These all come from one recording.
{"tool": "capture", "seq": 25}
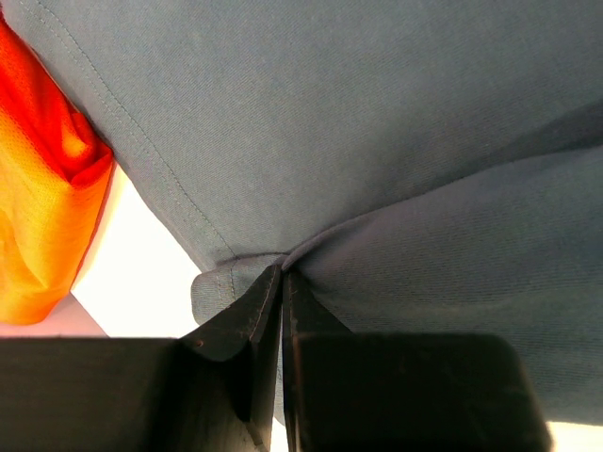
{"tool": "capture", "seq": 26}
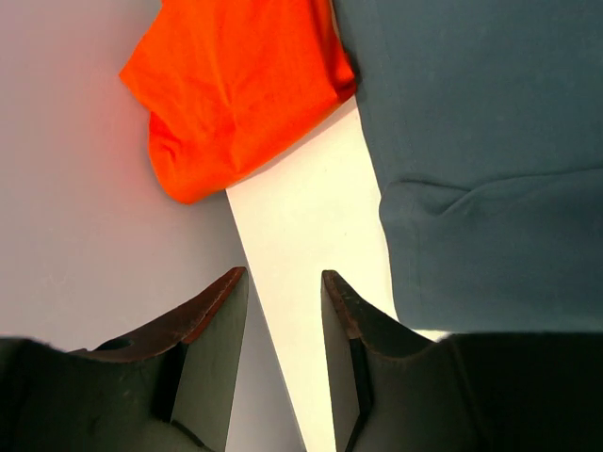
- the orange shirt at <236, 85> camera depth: 12 inches
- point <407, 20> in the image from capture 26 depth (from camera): 8 inches
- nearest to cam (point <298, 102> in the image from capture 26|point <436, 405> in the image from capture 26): point <436, 405> in the image from capture 26
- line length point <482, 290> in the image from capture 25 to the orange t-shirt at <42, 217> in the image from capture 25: 7 inches
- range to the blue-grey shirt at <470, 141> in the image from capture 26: 8 inches
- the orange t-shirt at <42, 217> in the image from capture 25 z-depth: 7 inches
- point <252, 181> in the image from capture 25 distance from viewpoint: 5 inches
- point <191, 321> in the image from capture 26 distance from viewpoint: 3 inches
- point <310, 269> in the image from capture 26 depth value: 13 inches
